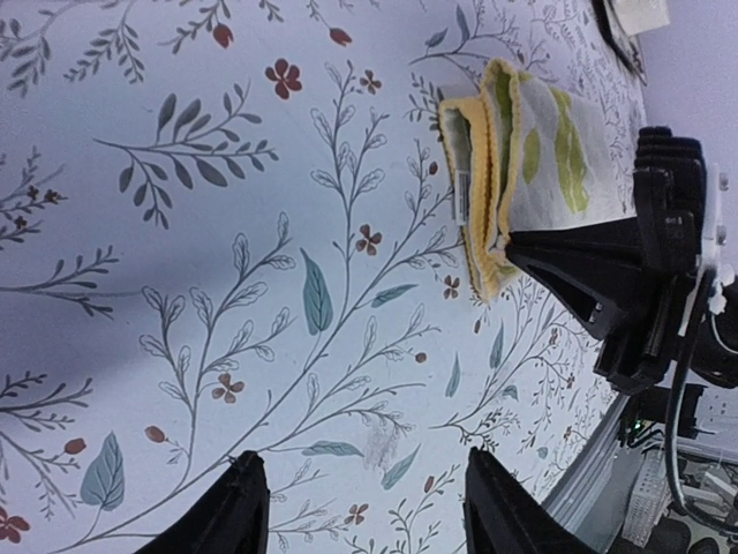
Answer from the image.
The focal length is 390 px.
### What's the planar correction from the current tool axis to the towel at (x=532, y=189) in meters?
0.109m to the right and 0.032m up.

### how far forward must the claw go to be level with the towel at (x=532, y=189)
[meters]
0.179m.

